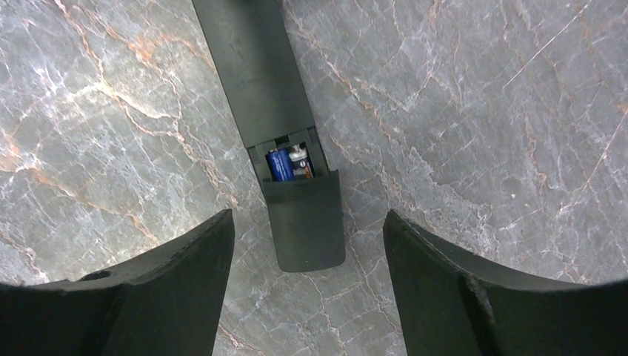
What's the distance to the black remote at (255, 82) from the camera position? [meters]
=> 0.153 meters
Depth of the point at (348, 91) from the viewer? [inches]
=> 6.9 inches
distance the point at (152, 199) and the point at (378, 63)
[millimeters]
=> 142 millimeters
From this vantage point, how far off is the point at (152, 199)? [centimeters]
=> 16.7 centimeters
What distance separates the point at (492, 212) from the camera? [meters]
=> 0.201 meters
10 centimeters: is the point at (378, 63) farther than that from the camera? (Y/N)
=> Y
